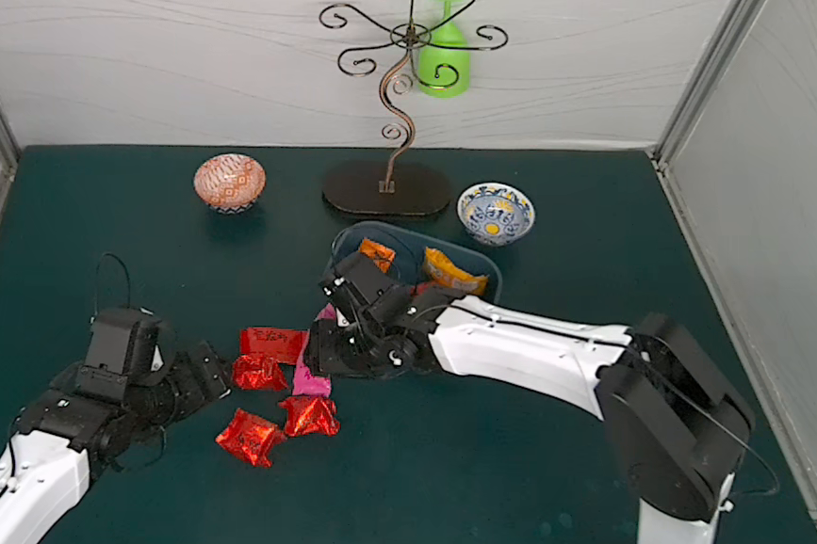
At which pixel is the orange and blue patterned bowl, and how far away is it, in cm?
(229, 182), 117.7 cm
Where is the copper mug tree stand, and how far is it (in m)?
(385, 188), 1.171 m
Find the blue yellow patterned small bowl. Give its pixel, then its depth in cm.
(501, 214), 113.5 cm
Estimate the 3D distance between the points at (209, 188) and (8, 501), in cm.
71.1
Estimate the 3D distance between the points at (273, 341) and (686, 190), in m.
0.812
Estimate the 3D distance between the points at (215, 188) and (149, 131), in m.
0.173
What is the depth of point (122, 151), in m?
1.256
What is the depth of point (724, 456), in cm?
50.1
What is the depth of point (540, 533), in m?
0.832
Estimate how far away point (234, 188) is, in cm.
117.5
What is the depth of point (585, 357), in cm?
53.6
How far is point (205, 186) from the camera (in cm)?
116.2
